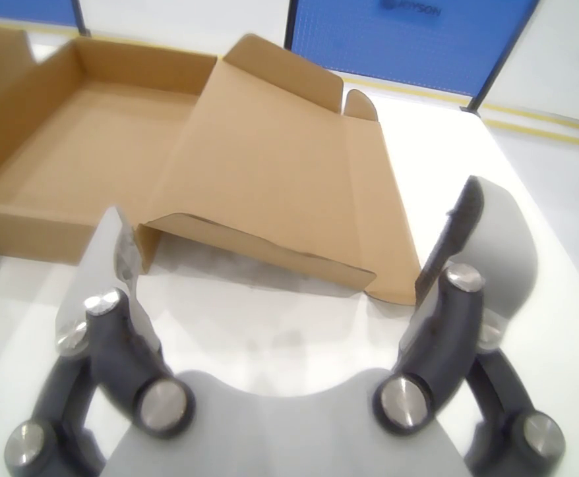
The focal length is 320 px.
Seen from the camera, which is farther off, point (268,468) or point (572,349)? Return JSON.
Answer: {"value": "point (572,349)"}
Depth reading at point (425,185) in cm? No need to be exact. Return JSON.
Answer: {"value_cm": 43}
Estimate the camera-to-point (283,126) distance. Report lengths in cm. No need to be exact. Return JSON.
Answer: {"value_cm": 40}
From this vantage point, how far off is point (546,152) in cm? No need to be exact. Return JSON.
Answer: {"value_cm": 219}
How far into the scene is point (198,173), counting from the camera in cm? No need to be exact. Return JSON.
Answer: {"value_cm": 29}
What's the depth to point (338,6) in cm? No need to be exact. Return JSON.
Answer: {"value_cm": 184}
